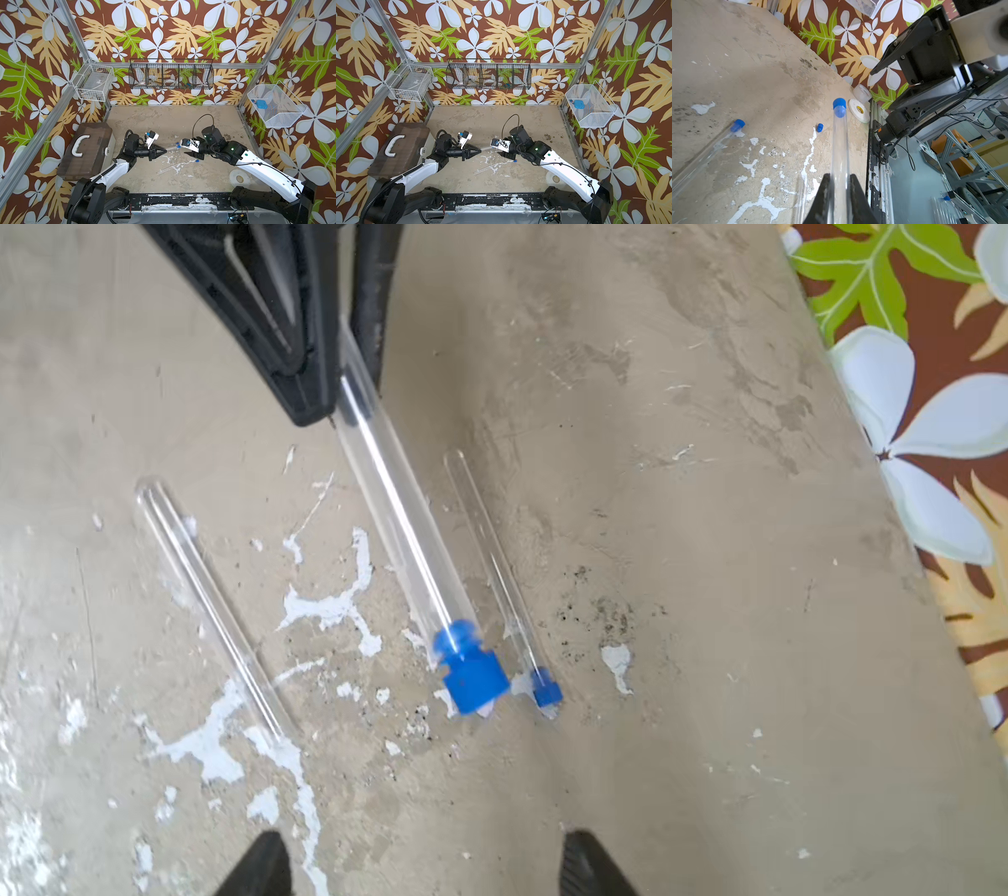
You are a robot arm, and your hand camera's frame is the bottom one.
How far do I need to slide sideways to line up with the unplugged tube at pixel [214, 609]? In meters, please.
left 0.115 m
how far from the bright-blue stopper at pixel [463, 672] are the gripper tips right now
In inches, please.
2.0 in
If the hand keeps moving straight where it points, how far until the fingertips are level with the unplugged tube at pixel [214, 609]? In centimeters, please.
19.3 cm
